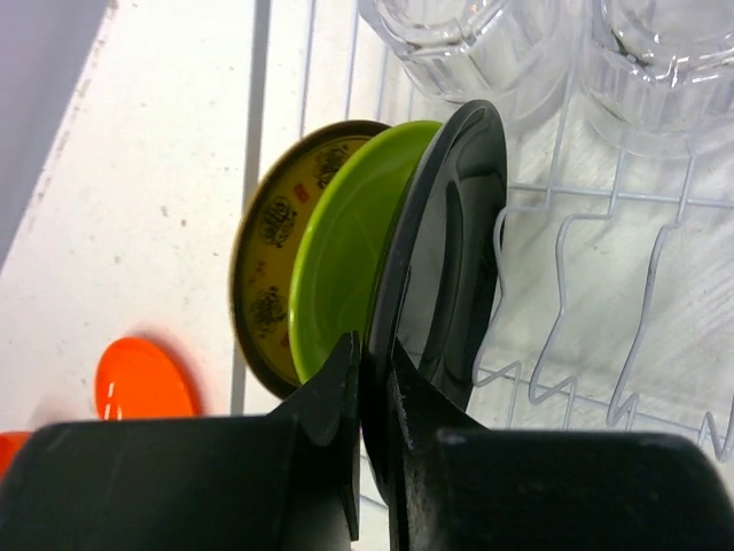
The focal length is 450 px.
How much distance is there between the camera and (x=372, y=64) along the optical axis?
11.86 inches

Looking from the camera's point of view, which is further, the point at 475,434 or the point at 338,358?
the point at 338,358

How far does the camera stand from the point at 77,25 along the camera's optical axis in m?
0.438

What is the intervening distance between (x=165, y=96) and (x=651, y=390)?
43.3cm

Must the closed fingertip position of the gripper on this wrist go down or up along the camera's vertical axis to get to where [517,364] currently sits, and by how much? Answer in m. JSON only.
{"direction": "down", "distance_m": 0.032}

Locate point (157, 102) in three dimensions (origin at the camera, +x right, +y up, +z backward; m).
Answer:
(-0.197, 0.162, -0.402)

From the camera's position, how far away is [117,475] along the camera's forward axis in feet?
0.104

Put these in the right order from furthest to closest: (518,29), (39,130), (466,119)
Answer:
1. (39,130)
2. (518,29)
3. (466,119)

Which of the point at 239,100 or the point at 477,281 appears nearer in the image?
the point at 477,281

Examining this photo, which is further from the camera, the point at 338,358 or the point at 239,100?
the point at 239,100

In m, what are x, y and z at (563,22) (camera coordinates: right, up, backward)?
(0.102, 0.142, -0.243)

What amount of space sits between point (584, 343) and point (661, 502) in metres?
0.249

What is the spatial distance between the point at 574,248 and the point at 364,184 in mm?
140

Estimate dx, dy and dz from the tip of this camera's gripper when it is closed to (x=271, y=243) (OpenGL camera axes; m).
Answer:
(-0.046, 0.036, -0.056)

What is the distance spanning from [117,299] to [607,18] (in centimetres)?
47.8

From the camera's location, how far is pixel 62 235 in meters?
0.498

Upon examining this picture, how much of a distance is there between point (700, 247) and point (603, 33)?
13.9 cm

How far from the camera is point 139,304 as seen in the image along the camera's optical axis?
1.463 feet

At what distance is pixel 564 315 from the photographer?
0.258 meters

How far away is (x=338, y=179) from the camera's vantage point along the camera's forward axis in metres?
0.168

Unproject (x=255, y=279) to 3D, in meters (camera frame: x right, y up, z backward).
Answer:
(-0.054, 0.001, -0.202)

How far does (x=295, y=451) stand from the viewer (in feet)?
0.132

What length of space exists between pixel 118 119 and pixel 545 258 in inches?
16.17

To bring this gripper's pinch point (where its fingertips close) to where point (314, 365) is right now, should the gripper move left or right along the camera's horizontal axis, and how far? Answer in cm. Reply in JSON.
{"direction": "left", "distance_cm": 2.3}

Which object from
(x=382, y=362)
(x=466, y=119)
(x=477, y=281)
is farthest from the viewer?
(x=477, y=281)

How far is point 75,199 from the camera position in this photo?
479 millimetres

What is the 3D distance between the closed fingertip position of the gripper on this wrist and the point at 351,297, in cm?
4.5
